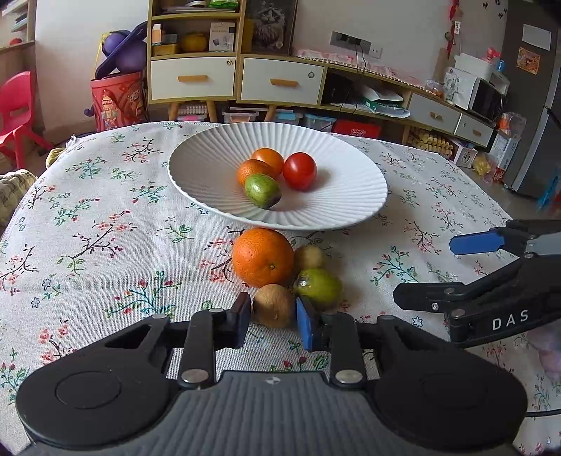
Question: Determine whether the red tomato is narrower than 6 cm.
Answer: yes

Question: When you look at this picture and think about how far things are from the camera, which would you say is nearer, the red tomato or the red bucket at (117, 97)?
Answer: the red tomato

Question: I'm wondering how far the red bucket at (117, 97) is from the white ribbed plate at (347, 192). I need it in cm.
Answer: around 111.3 cm

